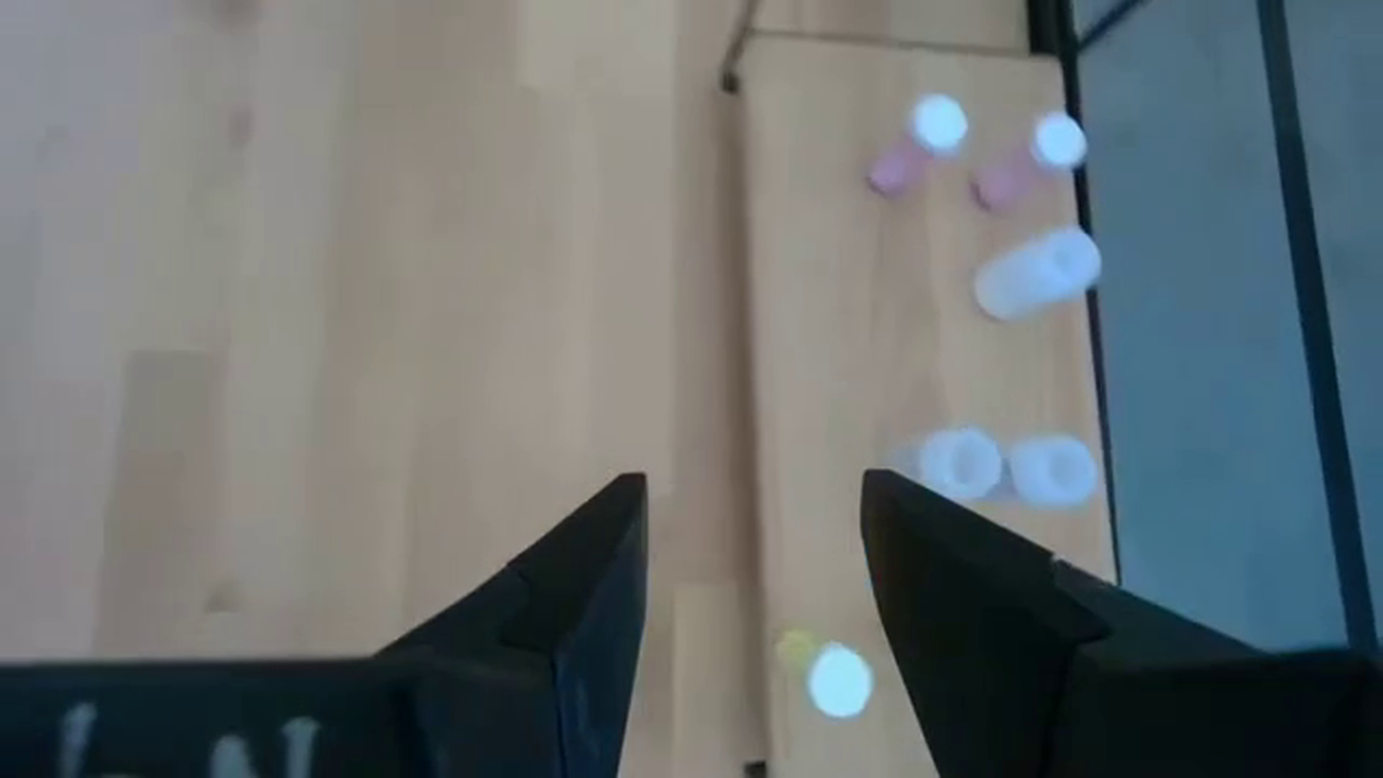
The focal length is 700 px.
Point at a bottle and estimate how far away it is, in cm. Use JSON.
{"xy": [938, 126], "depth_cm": 32.7}
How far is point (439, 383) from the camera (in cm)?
37.8
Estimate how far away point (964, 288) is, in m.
0.384
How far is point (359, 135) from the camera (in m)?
0.390
